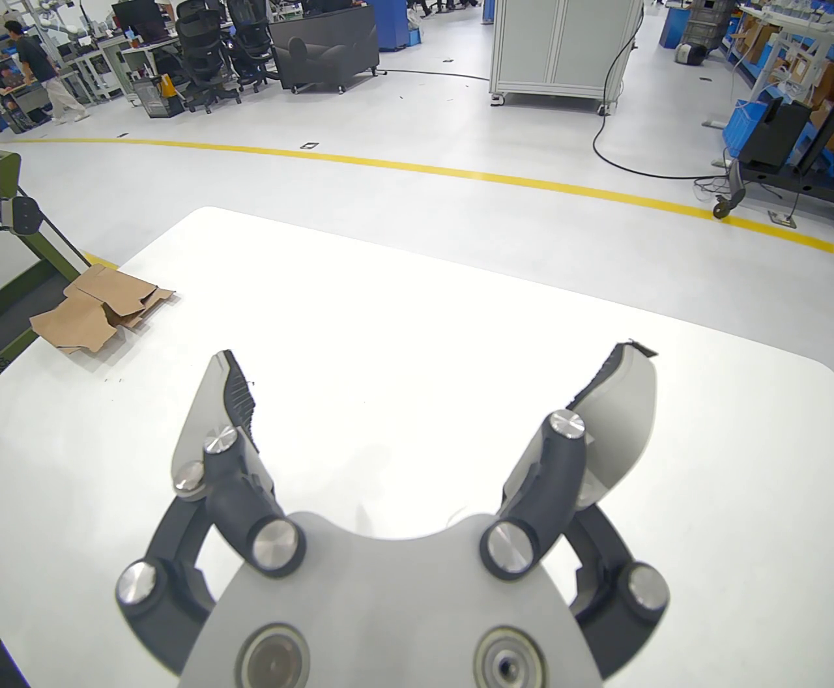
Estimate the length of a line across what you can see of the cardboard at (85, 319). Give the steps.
Physical size ≈ 14.3 cm
Edges: (56, 346), (134, 277)
Size in pixels = √((134 - 56)² + (346 - 277)²) = 104 px
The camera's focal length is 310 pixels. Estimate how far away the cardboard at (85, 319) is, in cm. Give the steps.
Distance = focal length · physical size / size in pixels = 310 · 14.3 / 104 = 42.6 cm
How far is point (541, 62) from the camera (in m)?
2.206
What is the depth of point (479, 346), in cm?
36.1
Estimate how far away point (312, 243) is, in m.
0.512
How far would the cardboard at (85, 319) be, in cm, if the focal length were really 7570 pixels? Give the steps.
Distance = focal length · physical size / size in pixels = 7570 · 14.3 / 104 = 1040.9 cm
